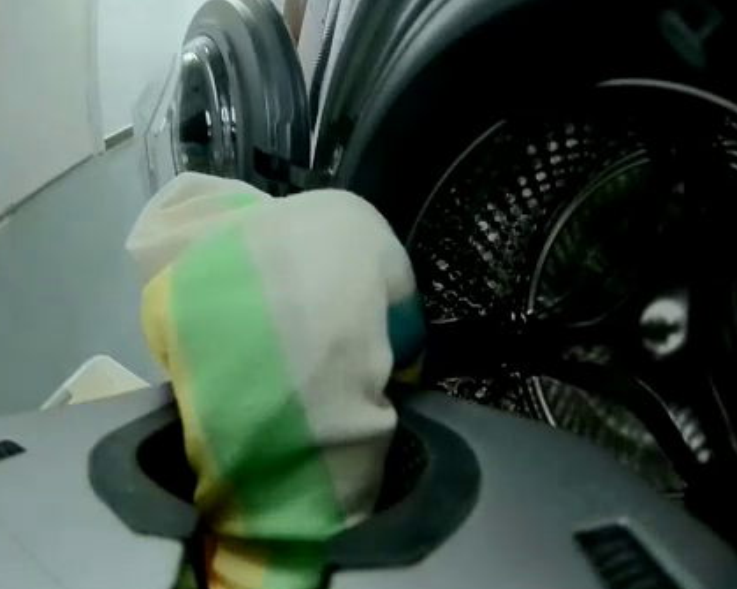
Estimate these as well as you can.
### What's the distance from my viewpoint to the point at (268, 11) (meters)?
Estimated at 0.165 m.

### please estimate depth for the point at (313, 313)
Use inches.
Depth: 2.5 in.

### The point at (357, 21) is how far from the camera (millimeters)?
127 mm from the camera.

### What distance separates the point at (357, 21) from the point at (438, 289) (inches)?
approx 14.5 in

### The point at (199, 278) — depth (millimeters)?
58 mm.

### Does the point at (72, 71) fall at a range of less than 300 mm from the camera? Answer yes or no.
No

